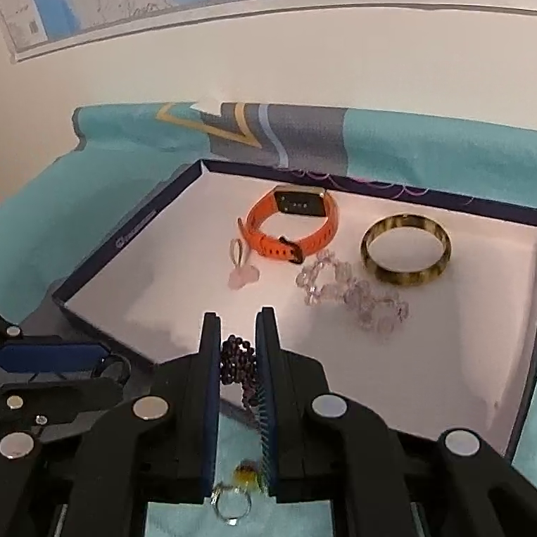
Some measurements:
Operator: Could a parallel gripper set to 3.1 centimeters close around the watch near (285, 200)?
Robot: nope
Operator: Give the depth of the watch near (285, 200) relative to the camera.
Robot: roughly 13 inches
